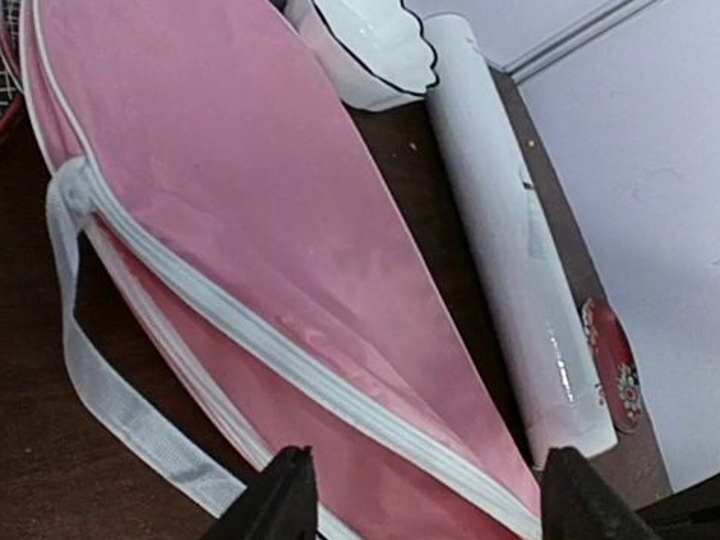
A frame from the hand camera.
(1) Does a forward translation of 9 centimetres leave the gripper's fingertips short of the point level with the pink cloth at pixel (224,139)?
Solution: yes
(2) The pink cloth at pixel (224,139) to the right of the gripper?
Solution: no
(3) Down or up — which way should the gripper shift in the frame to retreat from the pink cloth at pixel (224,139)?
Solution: down
